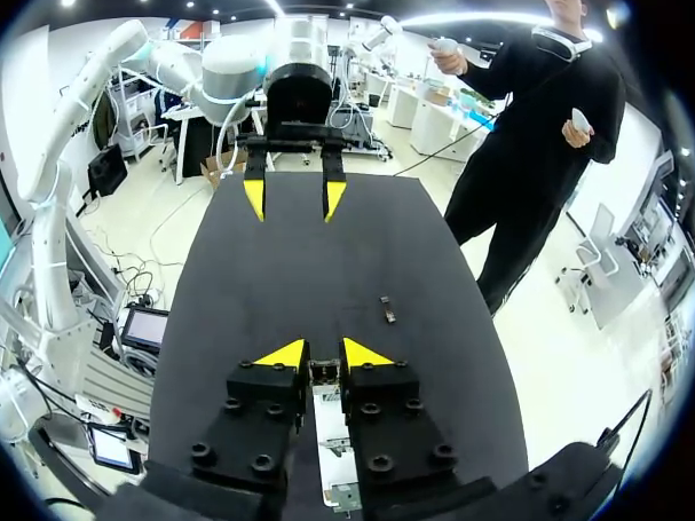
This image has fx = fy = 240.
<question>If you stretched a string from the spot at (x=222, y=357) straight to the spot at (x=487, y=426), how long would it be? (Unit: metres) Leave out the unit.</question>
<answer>0.488</answer>
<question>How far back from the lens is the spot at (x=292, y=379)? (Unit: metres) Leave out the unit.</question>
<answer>0.080</answer>
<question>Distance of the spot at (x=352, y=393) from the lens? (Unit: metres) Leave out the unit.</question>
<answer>0.077</answer>
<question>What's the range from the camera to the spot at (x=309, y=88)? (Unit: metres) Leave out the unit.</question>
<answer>0.190</answer>
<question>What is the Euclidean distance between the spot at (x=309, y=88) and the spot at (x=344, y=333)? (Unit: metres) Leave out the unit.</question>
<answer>0.373</answer>
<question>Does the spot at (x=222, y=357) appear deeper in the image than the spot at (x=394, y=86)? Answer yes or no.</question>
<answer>No.</answer>
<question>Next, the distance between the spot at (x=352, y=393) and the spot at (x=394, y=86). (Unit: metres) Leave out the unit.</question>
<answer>4.419</answer>
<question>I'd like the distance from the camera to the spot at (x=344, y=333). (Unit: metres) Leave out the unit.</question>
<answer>0.414</answer>
